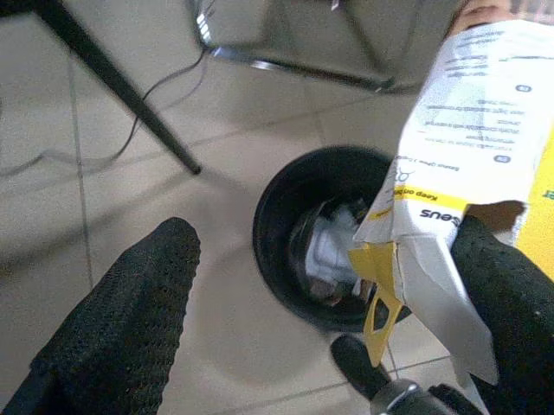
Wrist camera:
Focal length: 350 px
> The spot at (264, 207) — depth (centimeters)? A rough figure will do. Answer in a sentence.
From where the picture was taken, the spot at (264, 207) is about 48 centimeters away.
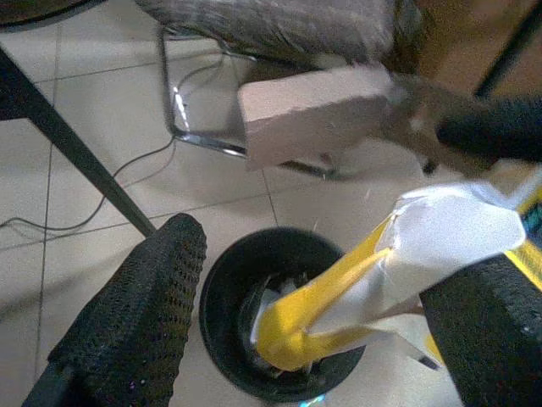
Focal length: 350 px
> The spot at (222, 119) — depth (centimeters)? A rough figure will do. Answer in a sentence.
From where the picture was taken, the spot at (222, 119) is about 98 centimeters away.
